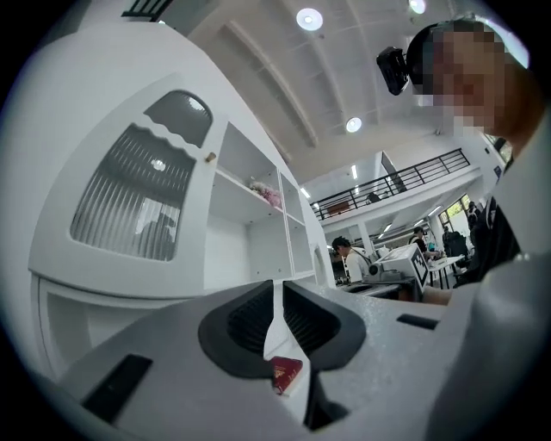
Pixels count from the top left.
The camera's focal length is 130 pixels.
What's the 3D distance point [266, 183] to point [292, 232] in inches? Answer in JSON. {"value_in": 14.5}
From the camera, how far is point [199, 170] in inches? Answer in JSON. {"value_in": 10.9}
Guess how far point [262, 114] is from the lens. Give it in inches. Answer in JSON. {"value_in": 159.4}
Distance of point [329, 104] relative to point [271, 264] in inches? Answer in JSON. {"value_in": 225.2}
